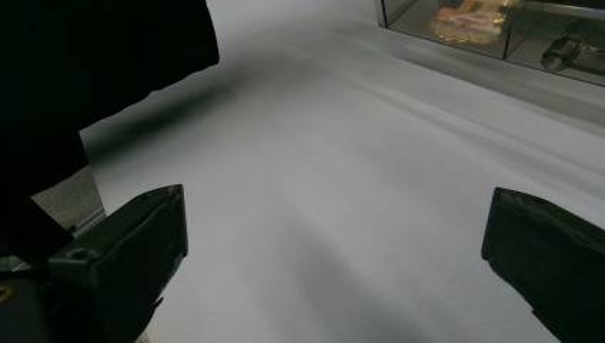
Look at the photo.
| the golden ornament at pixel (467,23) camera range | 149 millimeters |
| 3D distance between the spot at pixel (433,200) and the golden ornament at pixel (467,23) | 88 millimeters |
| measured depth of the spot at pixel (360,256) | 149 millimeters |
| range the spot at pixel (90,135) to the spot at pixel (360,256) | 299 millimeters |
| relative depth the spot at pixel (344,103) wrt the spot at pixel (433,200) | 60 millimeters |
| the spot at pixel (204,213) ↔ the spot at pixel (441,79) distance | 172 millimeters |
| the spot at pixel (204,213) camera range | 197 millimeters |
